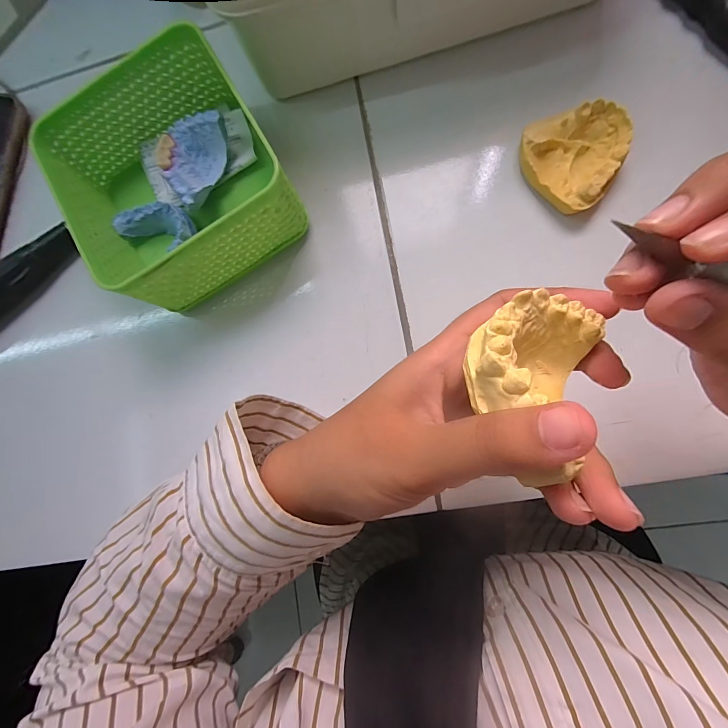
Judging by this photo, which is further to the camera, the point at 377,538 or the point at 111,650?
the point at 377,538

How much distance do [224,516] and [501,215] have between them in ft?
0.809

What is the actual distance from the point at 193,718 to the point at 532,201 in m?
0.362

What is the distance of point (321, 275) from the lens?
253 millimetres

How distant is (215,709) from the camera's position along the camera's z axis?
19.4 centimetres

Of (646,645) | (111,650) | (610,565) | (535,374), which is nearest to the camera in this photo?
(535,374)

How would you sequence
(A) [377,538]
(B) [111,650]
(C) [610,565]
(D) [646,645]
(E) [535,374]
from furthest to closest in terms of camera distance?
(A) [377,538]
(C) [610,565]
(B) [111,650]
(D) [646,645]
(E) [535,374]

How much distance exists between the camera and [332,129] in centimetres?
25.8

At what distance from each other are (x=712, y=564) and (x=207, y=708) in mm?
490

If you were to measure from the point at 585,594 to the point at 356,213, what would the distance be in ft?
0.916

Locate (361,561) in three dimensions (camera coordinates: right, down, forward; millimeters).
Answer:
(-2, 225, 391)

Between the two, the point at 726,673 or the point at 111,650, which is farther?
the point at 111,650

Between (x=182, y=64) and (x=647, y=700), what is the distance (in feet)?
1.364

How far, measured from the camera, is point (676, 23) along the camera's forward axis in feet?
0.742

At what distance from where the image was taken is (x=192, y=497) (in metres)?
0.173

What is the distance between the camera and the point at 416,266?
244mm

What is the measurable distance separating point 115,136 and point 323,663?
36.6 cm

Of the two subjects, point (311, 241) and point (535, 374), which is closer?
point (535, 374)

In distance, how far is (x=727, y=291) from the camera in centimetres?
8.9

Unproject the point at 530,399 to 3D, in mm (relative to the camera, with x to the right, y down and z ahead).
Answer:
(50, 10, 102)

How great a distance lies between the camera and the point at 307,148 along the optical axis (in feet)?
0.847

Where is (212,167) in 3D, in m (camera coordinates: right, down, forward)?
(-0.110, -0.142, 0.249)

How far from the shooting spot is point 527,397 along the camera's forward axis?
102 mm
